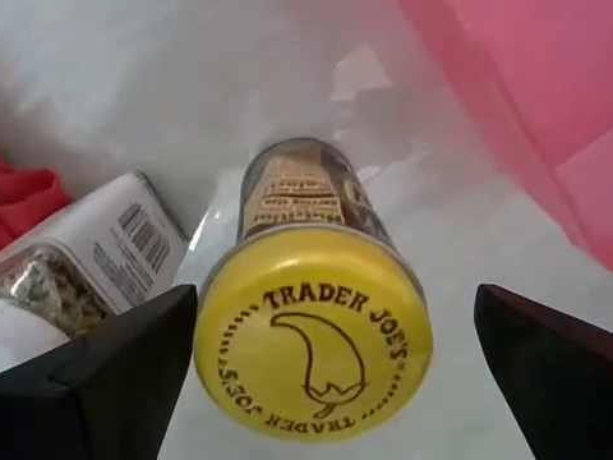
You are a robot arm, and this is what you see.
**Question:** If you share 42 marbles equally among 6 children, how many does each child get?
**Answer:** Each child gets 7 marbles.

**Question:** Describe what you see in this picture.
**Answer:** A yellow-lidded Trader Joe's jar stands on a whitish surface between two black gripper fingers, with another container with a barcode on the left, something red at the left edge and something pink in the upper right.

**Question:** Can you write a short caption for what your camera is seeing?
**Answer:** A Trader Joe's jar with a yellow lid sits between two dark gripper fingers.

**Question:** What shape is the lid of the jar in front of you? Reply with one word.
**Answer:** Round

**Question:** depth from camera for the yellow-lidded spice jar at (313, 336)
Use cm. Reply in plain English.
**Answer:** It's about 8 cm away.

